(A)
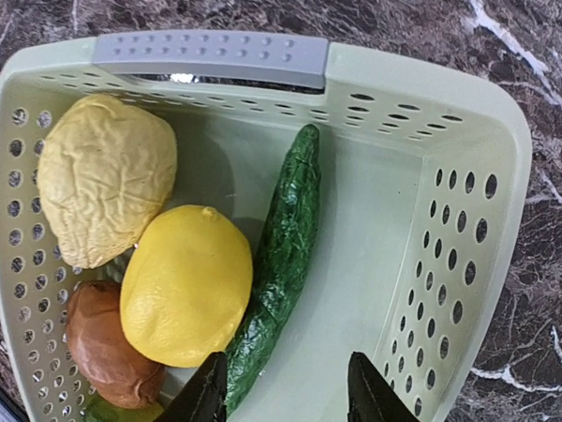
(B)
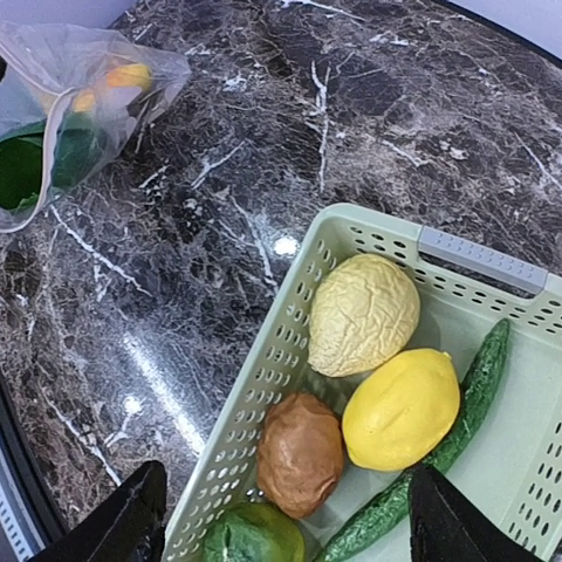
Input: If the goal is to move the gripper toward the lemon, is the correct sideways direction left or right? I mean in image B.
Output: Right.
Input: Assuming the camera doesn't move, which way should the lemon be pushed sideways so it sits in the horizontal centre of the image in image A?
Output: Right.
